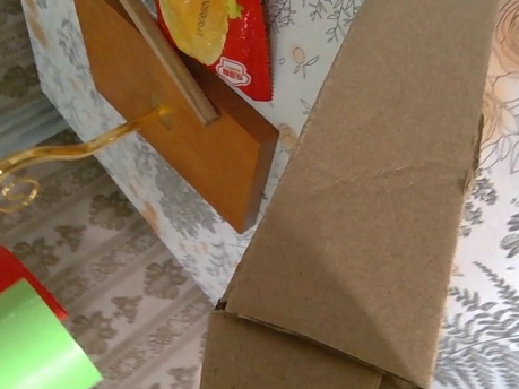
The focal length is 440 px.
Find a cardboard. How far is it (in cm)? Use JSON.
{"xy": [329, 310], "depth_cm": 7.9}
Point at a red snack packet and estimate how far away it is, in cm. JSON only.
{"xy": [213, 24], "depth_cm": 24.5}
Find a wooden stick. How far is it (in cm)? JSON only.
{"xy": [143, 15], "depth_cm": 28.1}
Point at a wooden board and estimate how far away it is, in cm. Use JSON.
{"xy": [223, 156], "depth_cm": 32.0}
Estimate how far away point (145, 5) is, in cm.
30.6
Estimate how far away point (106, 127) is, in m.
0.526
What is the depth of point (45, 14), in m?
0.453
